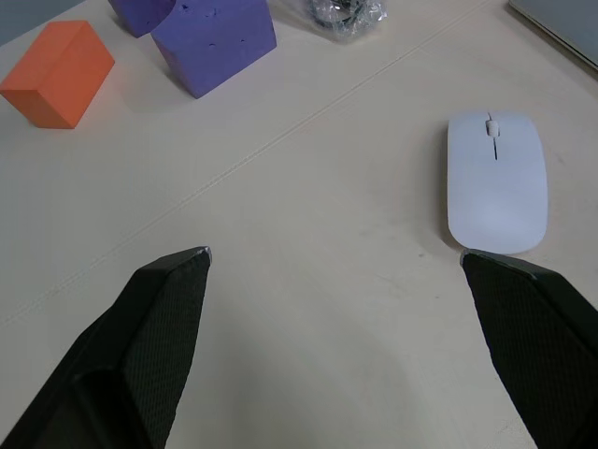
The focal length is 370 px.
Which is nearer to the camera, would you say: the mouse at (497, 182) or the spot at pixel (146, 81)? mouse at (497, 182)
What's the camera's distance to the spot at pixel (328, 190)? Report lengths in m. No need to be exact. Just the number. 0.27
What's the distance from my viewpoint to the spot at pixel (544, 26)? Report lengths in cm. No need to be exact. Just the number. 30
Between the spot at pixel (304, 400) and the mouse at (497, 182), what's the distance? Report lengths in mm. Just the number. 175
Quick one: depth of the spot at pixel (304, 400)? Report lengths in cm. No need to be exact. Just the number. 19
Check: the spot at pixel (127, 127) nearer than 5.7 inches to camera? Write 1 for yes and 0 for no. 0
